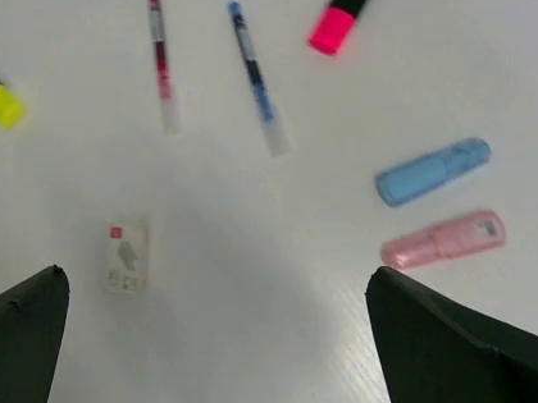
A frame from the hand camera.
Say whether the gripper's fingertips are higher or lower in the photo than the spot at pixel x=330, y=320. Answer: higher
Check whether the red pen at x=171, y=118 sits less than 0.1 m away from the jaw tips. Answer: no
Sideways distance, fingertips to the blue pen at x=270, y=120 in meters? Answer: right: 0.040 m
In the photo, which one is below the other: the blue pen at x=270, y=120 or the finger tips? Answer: the finger tips
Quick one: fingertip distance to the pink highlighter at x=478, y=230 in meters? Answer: 0.277 m
